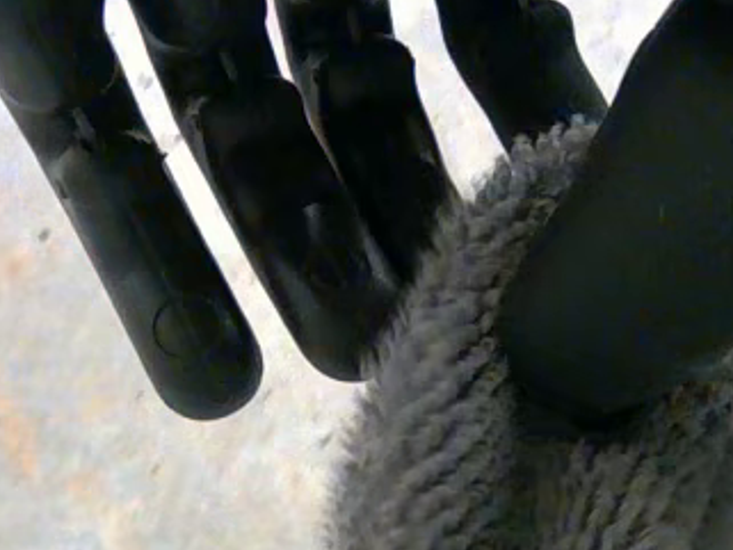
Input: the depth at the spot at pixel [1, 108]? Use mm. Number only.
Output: 818
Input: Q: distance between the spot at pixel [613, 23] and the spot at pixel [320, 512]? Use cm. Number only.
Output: 57.2
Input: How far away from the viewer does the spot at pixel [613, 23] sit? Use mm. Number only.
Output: 919
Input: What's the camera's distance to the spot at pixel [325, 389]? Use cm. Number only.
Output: 72.8
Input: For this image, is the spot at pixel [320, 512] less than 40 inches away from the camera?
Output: yes
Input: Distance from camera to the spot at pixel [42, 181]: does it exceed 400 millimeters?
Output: yes
